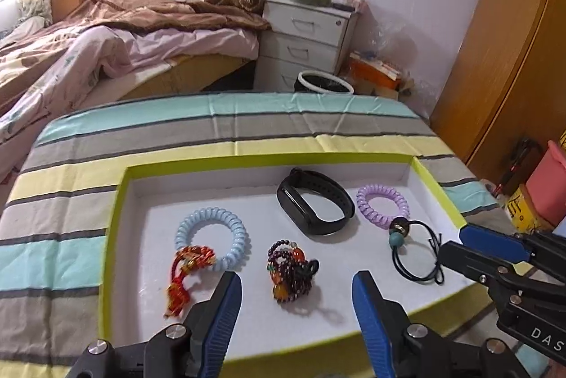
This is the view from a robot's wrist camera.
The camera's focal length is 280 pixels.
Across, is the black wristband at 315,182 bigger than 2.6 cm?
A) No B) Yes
B

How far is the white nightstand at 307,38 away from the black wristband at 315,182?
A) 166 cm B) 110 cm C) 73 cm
B

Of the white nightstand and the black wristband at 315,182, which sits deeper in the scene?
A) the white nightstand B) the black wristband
A

